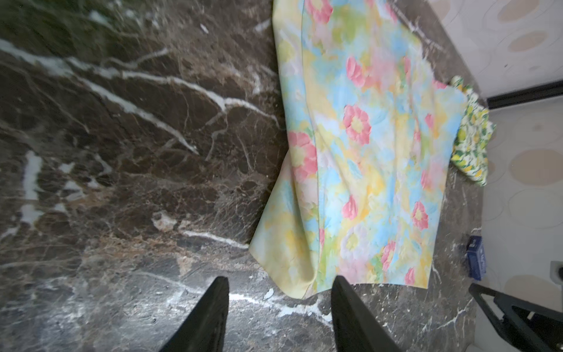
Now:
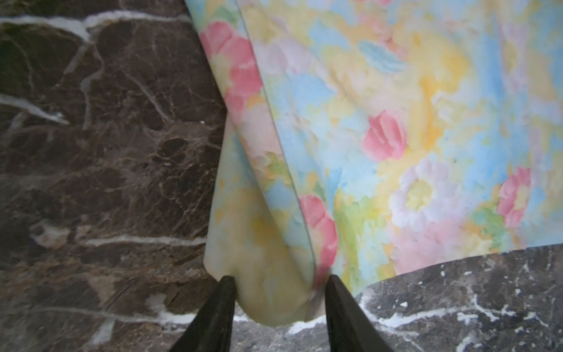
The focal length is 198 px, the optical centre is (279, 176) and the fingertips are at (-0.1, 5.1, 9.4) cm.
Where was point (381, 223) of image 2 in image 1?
[336, 253]
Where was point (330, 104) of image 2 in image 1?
[337, 185]
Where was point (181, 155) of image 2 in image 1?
[252, 191]
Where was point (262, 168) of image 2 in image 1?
[308, 209]
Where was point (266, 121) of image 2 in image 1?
[315, 187]
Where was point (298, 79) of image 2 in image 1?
[330, 171]
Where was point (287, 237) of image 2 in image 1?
[312, 246]
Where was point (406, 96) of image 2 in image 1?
[360, 191]
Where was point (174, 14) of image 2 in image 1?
[269, 113]
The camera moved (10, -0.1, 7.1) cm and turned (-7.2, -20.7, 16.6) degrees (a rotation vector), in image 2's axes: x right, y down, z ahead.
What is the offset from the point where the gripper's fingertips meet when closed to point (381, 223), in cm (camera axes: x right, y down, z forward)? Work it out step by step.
Same point in image 1: (336, 253)
Lens distortion: small
With the camera's turn undone = (336, 253) rotated by (7.2, 20.7, -16.6) degrees = (443, 205)
Shift in x = 443 - 381 = 62 px
Pixels from centre = 443 - 279 = 164 px
Depth = (focal length * move right - pixels from centre * move ahead) / shift = (198 * 10 - 164 * 7.1) / 62 = (1980 - 1164.4) / 62 = 815.6 / 62 = 13.2 cm
Right of the camera ~ 6.8 cm
Down from the camera ~ 2.9 cm
From the fingertips = (right, down, depth) - fingertips = (6.8, 2.9, 13.2) - (-0.1, 5.1, 9.4) = (6.9, -2.2, 3.8) cm
Between the fingers? no
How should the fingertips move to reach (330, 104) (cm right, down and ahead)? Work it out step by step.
Same point in image 1: (337, 185)
Lens distortion: small
With the camera's turn undone = (337, 185) rotated by (7.2, 20.7, -16.6) degrees = (424, 127)
Shift in x = 424 - 330 = 94 px
Pixels from centre = 424 - 279 = 145 px
Depth = (focal length * move right - pixels from centre * move ahead) / shift = (198 * 10 - 145 * 7.1) / 94 = (1980 - 1029.5) / 94 = 950.5 / 94 = 10.1 cm
Right of the camera ~ 2.6 cm
Down from the camera ~ -3.4 cm
From the fingertips = (right, down, depth) - fingertips = (2.6, -3.4, 10.1) - (-0.1, 5.1, 9.4) = (2.7, -8.5, 0.7) cm
Between the fingers? no
